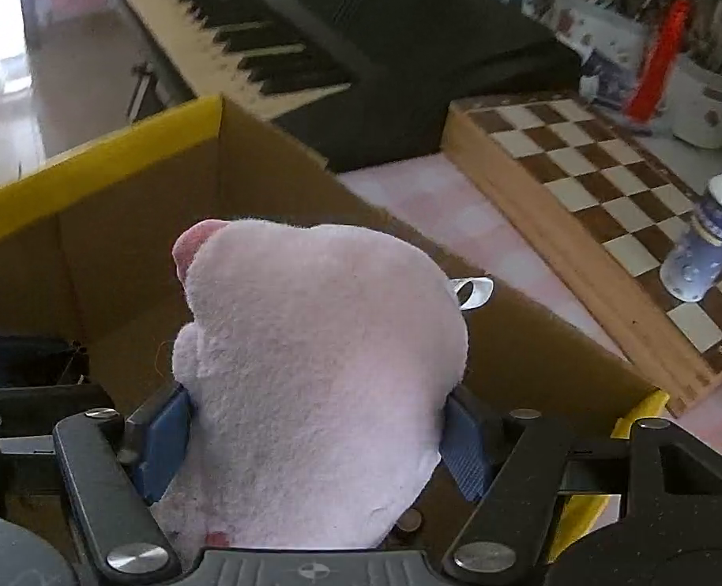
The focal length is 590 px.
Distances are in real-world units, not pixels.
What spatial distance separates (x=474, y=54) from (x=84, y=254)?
38.0 centimetres

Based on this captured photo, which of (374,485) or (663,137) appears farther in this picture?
(663,137)

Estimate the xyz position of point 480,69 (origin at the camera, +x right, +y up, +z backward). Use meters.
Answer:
(0.106, 0.191, -0.477)

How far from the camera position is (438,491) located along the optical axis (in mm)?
245

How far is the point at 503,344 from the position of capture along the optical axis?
212 mm

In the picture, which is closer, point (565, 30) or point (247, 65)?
point (247, 65)

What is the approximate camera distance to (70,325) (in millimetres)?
273

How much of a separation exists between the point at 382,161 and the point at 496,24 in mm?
220

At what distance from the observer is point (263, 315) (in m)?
0.117

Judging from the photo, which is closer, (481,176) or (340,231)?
(340,231)

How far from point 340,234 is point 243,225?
0.022m

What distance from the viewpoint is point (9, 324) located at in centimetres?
23.9

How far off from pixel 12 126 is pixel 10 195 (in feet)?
5.968

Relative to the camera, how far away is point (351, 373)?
0.365ft

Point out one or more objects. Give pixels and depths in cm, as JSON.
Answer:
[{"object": "box", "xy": [111, 235], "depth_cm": 26.0}, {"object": "pink table", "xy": [459, 204], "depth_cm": 42.0}]

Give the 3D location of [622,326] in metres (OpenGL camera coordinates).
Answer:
(0.161, -0.023, -0.339)

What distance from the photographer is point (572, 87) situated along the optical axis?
51.6 cm

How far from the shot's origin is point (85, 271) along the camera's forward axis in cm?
26.0
